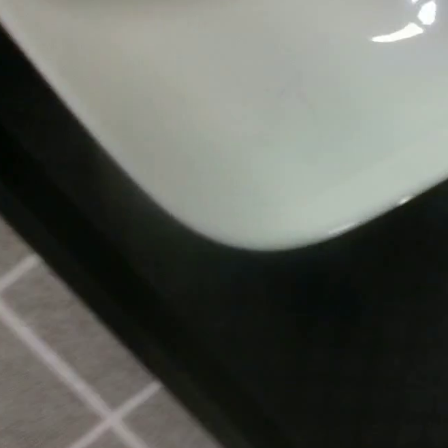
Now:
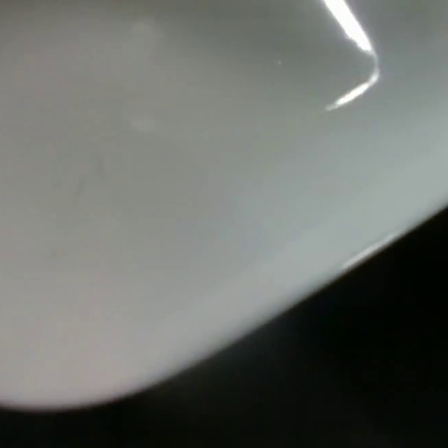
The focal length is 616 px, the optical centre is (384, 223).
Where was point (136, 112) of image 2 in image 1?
[316, 39]
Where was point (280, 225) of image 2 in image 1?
[414, 124]
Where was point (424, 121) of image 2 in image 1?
out of view
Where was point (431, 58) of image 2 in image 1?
out of view
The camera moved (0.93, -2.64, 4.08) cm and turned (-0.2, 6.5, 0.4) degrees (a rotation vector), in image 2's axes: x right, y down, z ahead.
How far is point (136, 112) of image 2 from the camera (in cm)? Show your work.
In image 1: (316, 39)
Lens distortion: small
With the camera's turn undone = (316, 39) rotated by (0.2, -6.5, -0.4) degrees = (243, 34)
Parallax in x = 243 - 136 = 107 px
Pixels from centre = 243 - 384 = -141 px
Depth = (focal length × move right - pixels from centre × move ahead) / parallax = (616 × 0.93 - (-141) × 4.08) / 107 = (572.88 - (-575.28)) / 107 = 1148.16 / 107 = 10.7 cm
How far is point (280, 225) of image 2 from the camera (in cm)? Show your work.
In image 1: (414, 124)
Lens distortion: small
With the camera's turn undone = (414, 124) rotated by (0.2, -6.5, -0.4) degrees = (343, 122)
Parallax in y = 122 - 225 = -103 px
Pixels from centre = 122 - 223 = -101 px
Depth = (focal length × move down - pixels from centre × move ahead) / parallax = (616 × (-2.64) - (-101) × 4.08) / (-103) = (-1626.24 - (-412.08)) / (-103) = -1214.16 / (-103) = 11.8 cm
